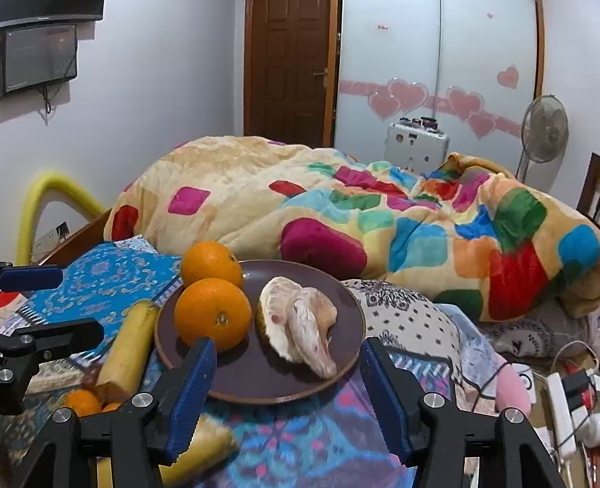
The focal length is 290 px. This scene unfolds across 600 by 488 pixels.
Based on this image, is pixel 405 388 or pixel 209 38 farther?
pixel 209 38

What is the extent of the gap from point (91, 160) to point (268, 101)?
1808mm

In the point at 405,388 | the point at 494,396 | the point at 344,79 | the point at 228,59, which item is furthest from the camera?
the point at 228,59

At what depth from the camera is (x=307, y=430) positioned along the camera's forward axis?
0.588ft

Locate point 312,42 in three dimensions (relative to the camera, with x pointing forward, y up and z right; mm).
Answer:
(2149, 1817, 135)

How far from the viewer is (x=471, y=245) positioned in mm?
509

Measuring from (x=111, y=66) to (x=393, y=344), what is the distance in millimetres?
1742

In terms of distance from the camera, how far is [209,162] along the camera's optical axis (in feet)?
2.454

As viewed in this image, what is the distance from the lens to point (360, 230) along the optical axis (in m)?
0.557

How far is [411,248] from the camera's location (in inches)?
20.99

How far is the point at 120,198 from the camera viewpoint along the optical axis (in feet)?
2.319

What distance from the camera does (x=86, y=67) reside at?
3.075ft

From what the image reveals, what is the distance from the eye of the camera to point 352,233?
536mm

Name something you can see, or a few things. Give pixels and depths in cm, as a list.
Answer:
- yellow cylinder fruit [128,347]: 19.7 cm
- colourful quilt [365,215]: 60.6 cm
- brown plate [257,380]: 20.9 cm

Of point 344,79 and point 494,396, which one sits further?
point 344,79

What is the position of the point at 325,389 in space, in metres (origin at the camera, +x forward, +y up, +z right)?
(0.210, -0.115, 0.021)

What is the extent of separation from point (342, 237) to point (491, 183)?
49.0 centimetres

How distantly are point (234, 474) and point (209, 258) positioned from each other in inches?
7.28
